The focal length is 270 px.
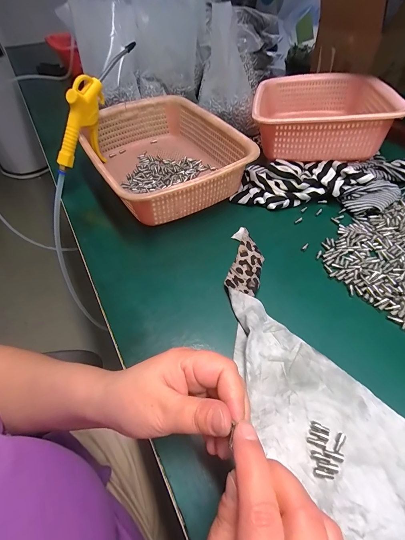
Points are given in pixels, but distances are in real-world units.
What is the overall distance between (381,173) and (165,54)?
1.752 ft

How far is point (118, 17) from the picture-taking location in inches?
20.11

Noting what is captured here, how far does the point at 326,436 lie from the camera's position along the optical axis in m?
0.22

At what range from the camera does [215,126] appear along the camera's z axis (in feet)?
1.48

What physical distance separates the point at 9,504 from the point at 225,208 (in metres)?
0.39

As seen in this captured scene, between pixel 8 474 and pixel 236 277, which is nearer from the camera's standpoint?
pixel 8 474

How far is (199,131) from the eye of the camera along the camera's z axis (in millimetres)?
507

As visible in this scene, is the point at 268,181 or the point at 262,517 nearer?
the point at 262,517

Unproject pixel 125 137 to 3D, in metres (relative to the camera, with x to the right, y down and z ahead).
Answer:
(-0.153, -0.261, 0.540)

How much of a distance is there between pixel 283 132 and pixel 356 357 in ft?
1.07

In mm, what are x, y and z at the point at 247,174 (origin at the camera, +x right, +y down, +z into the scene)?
(72, -154, 440)

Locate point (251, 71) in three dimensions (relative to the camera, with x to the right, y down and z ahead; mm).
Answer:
(112, -458, 633)

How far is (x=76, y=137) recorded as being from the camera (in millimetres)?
430

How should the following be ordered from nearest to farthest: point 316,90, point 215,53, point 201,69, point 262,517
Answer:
1. point 262,517
2. point 215,53
3. point 316,90
4. point 201,69

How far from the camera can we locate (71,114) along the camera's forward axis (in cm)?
41.9

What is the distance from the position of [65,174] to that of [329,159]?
42.5cm

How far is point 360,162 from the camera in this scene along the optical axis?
1.415 feet

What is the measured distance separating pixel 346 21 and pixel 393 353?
2.111ft

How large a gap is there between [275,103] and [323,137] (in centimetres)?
23.0

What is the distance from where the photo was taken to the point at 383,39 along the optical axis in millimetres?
519

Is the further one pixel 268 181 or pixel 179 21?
pixel 179 21

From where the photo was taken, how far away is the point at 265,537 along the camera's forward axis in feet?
0.40

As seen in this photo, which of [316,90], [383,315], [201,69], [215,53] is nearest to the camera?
[383,315]
